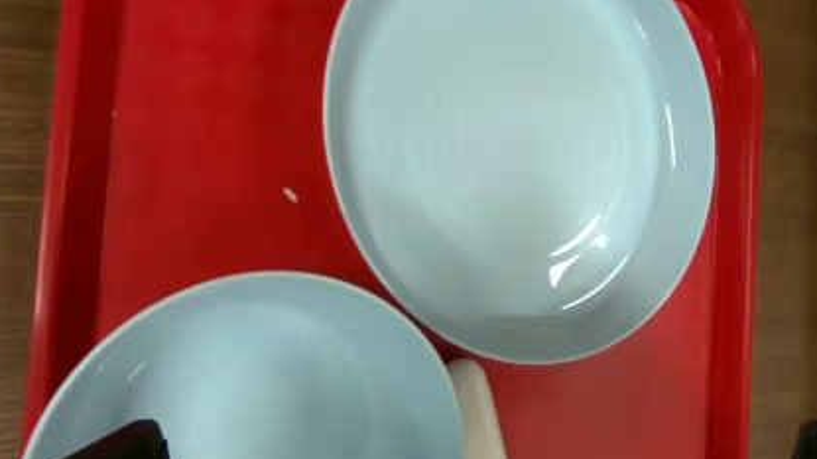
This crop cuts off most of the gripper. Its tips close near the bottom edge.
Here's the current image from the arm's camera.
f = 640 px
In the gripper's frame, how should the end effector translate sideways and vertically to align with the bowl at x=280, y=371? 0.071m left, 0.070m down
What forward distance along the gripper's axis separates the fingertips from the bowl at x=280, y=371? About 0.107m
